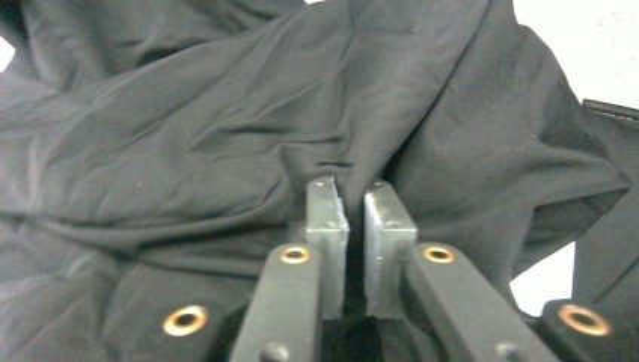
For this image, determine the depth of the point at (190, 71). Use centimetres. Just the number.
18.4
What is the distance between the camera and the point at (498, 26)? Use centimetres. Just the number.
16.0
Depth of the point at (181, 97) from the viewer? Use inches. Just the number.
7.1
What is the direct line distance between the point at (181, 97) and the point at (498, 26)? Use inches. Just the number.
6.6
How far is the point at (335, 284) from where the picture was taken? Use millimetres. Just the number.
82
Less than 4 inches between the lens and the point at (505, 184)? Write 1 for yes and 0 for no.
0
